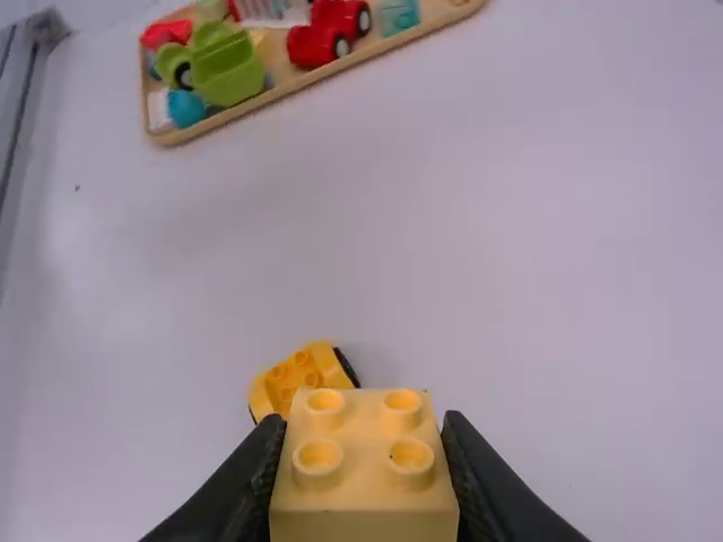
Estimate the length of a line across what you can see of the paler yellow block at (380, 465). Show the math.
Actual span ≈ 3.0 cm
Edge pixels: (279, 465), (446, 465)
Span in the image = 446 − 279 = 167 px
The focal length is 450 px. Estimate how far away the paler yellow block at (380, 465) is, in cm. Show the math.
Depth = focal length × actual span ÷ span in the image = 450 × 3.0 ÷ 167 = 8.1 cm
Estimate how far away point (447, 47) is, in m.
0.414
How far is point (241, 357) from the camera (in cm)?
29.7
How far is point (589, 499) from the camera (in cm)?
20.9
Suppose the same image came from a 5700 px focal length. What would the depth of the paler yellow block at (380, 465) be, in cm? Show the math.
Depth = focal length × actual span ÷ span in the image = 5700 × 3.0 ÷ 167 = 102.4 cm
